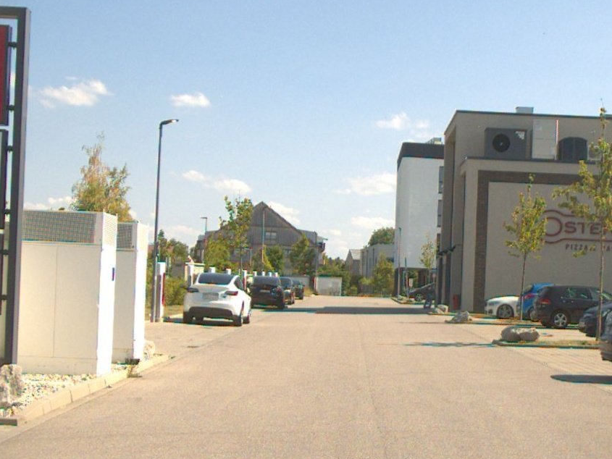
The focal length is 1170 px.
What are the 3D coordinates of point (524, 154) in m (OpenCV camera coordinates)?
(10.48, -3.44, 56.06)

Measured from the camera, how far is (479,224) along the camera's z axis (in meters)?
54.2

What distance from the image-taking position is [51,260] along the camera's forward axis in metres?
16.8

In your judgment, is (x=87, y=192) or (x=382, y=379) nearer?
(x=382, y=379)

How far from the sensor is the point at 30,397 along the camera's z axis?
13.6 m

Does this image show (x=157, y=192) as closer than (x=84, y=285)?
No

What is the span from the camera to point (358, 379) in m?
17.7

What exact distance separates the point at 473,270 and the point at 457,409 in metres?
41.0

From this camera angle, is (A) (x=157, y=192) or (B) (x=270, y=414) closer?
(B) (x=270, y=414)

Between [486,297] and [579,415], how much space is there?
1633 inches

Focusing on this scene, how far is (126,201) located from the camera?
78.1 metres

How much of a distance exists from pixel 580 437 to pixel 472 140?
155ft

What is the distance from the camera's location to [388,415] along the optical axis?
13.0m

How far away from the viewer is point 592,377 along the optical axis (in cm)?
1813

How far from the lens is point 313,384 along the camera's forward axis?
1691 cm

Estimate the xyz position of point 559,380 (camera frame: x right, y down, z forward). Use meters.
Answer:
(3.82, 2.16, 17.40)

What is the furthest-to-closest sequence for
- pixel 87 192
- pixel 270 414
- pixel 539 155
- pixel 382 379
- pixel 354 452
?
pixel 87 192 > pixel 539 155 > pixel 382 379 > pixel 270 414 > pixel 354 452

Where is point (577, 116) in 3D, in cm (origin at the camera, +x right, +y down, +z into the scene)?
(1347, -535, 5767)

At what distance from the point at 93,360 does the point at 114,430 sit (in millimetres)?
4976

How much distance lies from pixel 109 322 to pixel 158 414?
14.4ft

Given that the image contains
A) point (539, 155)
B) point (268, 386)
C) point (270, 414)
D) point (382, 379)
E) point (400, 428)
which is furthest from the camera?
point (539, 155)

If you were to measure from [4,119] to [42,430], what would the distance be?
381 cm

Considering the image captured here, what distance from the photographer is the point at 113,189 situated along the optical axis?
77348 mm
